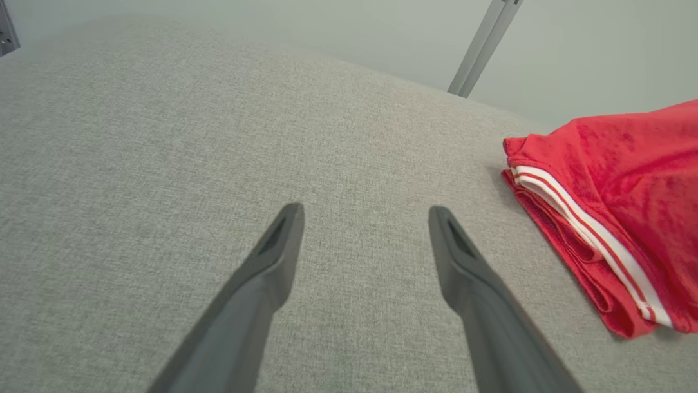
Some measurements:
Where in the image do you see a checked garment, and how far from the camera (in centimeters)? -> I can't find the checked garment in this picture.
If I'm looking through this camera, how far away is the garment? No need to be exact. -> Depth: 22cm.
